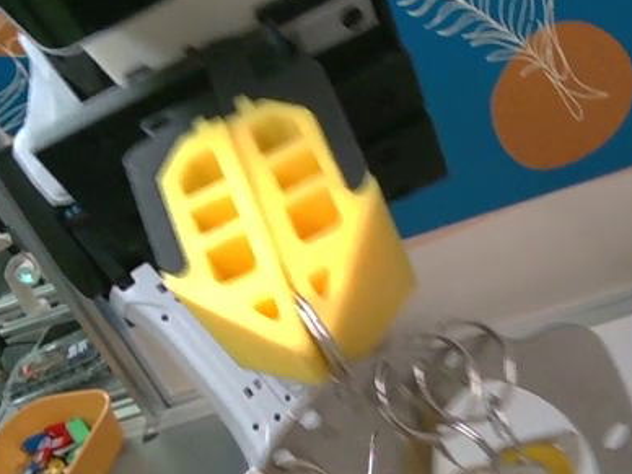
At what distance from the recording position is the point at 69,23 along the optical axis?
0.146 meters

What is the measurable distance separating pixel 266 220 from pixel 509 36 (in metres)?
0.605

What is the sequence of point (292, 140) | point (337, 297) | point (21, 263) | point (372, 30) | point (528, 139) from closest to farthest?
1. point (337, 297)
2. point (292, 140)
3. point (372, 30)
4. point (528, 139)
5. point (21, 263)

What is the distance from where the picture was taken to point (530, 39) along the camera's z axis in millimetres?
669

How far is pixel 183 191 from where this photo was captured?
0.148m

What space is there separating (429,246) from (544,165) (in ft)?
0.542

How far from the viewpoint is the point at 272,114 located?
149 millimetres

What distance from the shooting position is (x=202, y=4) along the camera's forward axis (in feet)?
0.562

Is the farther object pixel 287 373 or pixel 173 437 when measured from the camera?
pixel 173 437

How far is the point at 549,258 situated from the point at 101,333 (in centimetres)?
57.2

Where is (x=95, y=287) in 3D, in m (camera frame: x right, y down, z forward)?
(-0.162, 0.038, 0.484)

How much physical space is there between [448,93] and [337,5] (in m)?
0.544

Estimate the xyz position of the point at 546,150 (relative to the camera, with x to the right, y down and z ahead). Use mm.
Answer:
(265, -99, 725)

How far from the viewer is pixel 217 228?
14.7 cm

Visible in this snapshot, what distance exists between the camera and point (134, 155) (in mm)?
158

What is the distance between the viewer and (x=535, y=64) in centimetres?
68.0

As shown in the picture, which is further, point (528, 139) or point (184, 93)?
point (528, 139)

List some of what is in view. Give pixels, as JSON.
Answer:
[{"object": "small rings", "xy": [443, 381]}]
